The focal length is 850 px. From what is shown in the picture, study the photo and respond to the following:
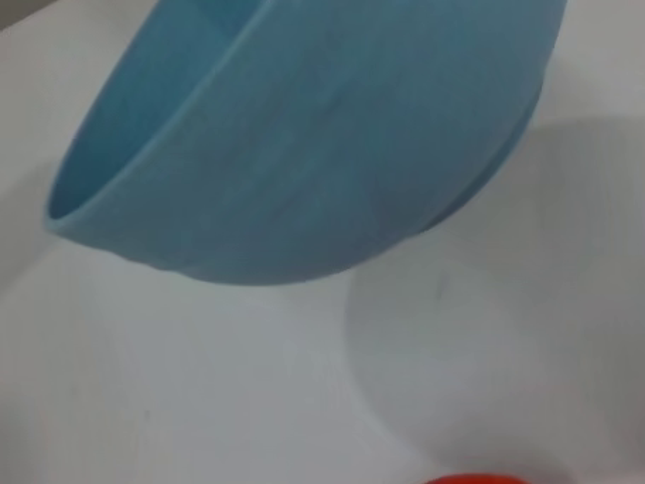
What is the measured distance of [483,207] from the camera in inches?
12.20

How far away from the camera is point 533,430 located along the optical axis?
249 millimetres

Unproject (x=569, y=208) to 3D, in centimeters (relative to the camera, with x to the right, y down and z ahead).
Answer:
(8.5, -1.2, 29.6)

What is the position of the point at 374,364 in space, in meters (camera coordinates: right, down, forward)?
(0.017, 0.040, 0.282)

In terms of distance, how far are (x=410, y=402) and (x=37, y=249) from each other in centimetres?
19.8

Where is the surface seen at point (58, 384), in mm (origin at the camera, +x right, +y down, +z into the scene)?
(-99, 53, 326)

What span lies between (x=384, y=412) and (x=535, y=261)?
0.235 feet

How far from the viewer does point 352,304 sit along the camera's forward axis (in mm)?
301

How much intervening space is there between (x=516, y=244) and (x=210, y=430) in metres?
0.121

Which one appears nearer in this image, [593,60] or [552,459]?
[552,459]

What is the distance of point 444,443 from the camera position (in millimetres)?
256

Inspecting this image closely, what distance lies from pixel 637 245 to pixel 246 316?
13.7 cm

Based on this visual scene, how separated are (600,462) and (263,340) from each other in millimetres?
120

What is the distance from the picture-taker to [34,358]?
34.0 centimetres

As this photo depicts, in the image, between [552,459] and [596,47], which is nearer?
[552,459]

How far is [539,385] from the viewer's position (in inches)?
10.13

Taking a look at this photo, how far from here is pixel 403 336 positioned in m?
0.285

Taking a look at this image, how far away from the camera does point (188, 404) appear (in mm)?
299

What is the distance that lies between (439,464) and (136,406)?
113 millimetres

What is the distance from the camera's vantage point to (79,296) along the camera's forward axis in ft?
1.162
